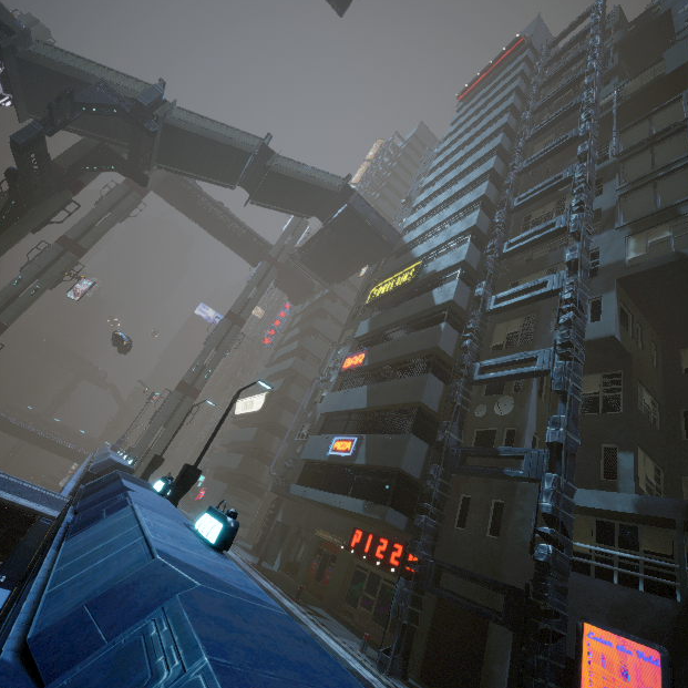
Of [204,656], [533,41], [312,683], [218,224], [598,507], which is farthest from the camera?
[218,224]

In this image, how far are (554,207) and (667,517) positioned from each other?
701 inches

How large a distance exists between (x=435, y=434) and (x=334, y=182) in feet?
75.3

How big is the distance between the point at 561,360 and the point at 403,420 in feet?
22.4

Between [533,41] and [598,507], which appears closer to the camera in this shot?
[598,507]

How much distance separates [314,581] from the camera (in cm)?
1907

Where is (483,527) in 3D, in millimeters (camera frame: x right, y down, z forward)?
(5233, 6862, 13274)

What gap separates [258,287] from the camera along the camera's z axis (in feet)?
137

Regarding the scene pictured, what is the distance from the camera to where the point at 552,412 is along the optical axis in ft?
50.5

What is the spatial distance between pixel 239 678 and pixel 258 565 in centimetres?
2191

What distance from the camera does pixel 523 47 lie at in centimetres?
3425

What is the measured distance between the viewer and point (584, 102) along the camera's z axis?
2073 centimetres

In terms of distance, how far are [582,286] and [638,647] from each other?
11.2m

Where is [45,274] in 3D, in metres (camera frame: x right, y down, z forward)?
(-25.66, -6.05, 30.74)

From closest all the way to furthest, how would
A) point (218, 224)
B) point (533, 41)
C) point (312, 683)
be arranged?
1. point (312, 683)
2. point (533, 41)
3. point (218, 224)

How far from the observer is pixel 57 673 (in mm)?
2455

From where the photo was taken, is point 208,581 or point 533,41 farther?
point 533,41

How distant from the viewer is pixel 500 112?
1135 inches

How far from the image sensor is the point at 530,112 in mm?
26735

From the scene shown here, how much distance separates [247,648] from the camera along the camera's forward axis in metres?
2.06

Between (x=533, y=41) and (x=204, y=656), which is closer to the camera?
(x=204, y=656)

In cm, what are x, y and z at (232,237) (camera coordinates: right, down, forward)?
(-1415, -1354, 4498)

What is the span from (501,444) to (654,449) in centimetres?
533
